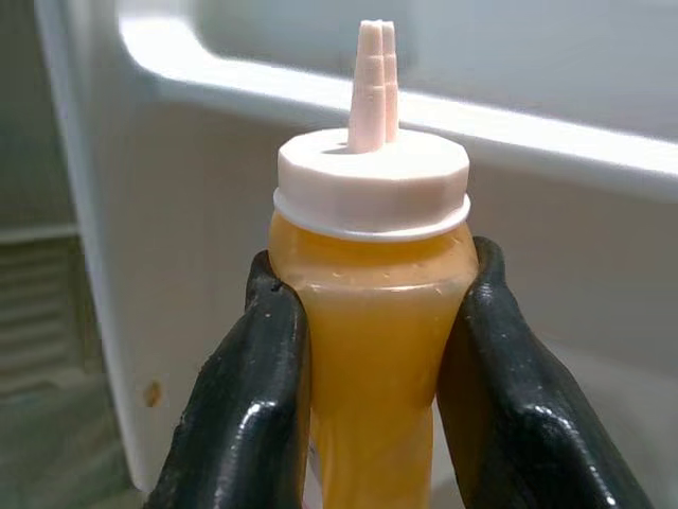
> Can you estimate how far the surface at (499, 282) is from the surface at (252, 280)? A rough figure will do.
4 centimeters.
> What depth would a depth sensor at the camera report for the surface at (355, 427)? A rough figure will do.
8 centimeters.
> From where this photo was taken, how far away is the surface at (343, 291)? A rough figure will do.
7 centimeters.
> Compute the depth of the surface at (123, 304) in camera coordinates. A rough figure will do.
15 centimeters.
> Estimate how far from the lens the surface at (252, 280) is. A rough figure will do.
8 centimeters.
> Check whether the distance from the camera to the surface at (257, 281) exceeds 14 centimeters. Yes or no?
No.
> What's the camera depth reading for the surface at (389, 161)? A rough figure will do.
7 centimeters.
